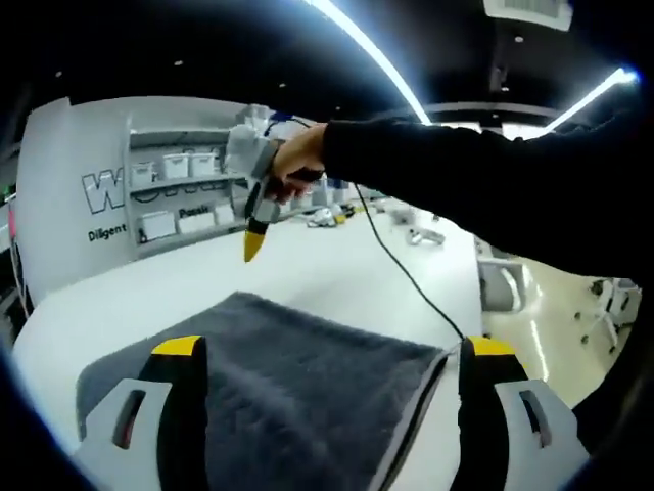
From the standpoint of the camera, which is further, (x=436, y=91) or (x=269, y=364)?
(x=436, y=91)

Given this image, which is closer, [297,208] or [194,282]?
[194,282]

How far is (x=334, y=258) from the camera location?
57.7cm

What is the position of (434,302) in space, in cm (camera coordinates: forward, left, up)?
(30.4, -16.3, -9.0)

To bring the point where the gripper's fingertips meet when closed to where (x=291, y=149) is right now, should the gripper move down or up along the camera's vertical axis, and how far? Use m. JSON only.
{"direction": "up", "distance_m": 0.181}

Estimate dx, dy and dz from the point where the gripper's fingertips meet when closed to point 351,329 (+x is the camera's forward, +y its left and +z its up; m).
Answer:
(0.115, -0.026, -0.049)

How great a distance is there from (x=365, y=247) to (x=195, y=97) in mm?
3187

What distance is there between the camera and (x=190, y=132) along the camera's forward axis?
1.713 m

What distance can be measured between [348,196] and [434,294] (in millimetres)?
4572

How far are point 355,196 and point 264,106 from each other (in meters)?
3.047

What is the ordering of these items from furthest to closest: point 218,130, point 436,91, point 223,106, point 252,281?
point 436,91 > point 223,106 > point 218,130 > point 252,281

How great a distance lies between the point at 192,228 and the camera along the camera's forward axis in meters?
2.079

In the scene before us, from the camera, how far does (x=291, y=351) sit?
212 mm

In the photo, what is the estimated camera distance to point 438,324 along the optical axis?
9.75 inches

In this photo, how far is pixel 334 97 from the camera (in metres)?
3.332

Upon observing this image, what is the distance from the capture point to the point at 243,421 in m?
0.116

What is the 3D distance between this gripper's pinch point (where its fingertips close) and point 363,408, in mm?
82

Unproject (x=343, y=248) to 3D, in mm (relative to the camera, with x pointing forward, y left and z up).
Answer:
(670, -41, -10)

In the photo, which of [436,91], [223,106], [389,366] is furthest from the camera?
[436,91]

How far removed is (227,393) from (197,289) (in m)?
0.344

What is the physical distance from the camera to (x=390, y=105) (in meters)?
3.924

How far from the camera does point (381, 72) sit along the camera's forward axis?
260.4 centimetres

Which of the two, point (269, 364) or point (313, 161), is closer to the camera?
point (269, 364)

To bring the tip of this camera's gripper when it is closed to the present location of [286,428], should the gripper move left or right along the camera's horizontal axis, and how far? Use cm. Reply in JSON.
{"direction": "left", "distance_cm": 3.0}

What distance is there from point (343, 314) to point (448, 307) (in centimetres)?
15.9

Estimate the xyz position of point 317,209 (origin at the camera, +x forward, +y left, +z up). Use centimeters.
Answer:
(350.6, 21.9, 58.3)

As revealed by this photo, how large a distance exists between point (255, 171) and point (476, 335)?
36.4cm
